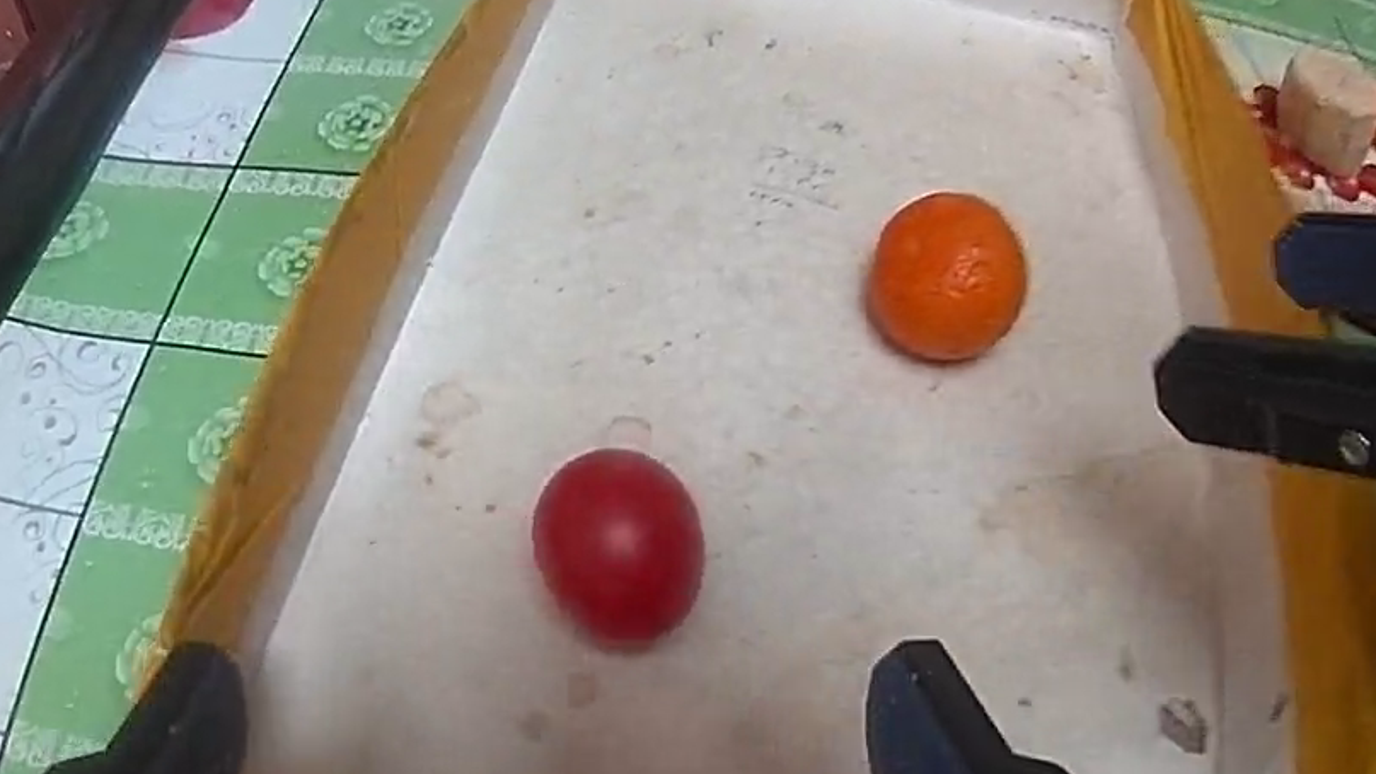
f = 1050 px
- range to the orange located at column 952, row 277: 0.201 m
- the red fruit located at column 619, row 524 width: 0.028 m
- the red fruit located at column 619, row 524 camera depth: 0.167 m
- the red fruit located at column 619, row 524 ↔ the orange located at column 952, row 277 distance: 0.089 m
